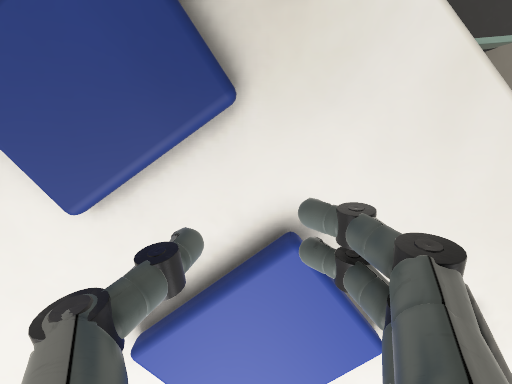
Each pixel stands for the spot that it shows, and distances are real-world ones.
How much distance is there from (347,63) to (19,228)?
0.335 meters

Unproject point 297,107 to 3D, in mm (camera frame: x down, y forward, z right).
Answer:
(-73, 202, 36)

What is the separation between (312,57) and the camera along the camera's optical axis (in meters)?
0.190

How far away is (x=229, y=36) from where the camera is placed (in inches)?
7.22

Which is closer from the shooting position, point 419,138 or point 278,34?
point 278,34

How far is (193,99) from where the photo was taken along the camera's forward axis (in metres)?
0.175

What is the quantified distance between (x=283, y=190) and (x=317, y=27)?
0.445 ft

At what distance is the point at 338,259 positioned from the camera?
10.7 cm

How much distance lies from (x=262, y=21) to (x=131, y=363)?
0.388 m

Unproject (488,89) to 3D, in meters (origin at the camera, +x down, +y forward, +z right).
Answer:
(-0.089, 0.204, 0.202)

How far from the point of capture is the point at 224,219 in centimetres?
23.1

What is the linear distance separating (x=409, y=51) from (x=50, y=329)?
0.885ft

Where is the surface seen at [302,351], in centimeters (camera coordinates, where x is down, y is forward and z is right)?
(17.0, 24.9, 4.9)

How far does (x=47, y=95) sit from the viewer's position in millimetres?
170

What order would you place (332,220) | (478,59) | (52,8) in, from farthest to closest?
1. (478,59)
2. (52,8)
3. (332,220)

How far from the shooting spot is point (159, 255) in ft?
0.322

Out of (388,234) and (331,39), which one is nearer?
(388,234)

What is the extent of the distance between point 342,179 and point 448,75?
0.398 feet

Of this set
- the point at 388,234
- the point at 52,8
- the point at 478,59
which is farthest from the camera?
the point at 478,59

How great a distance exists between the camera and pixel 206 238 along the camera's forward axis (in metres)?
0.237

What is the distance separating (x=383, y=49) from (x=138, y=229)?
0.270 m

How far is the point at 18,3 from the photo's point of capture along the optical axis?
0.152 meters

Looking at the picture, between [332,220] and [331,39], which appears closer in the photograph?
[332,220]
